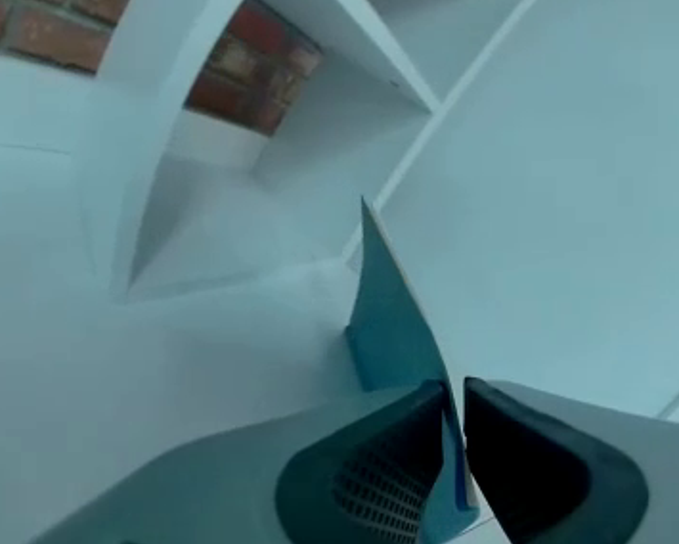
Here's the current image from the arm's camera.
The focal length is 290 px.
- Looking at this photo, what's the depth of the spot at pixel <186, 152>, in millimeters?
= 388
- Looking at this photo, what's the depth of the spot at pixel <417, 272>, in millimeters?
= 681
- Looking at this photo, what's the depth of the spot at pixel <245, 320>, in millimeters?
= 250
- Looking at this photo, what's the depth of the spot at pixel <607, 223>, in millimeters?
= 414
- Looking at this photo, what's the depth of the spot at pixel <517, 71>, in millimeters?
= 474
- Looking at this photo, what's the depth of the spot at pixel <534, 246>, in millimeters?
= 514
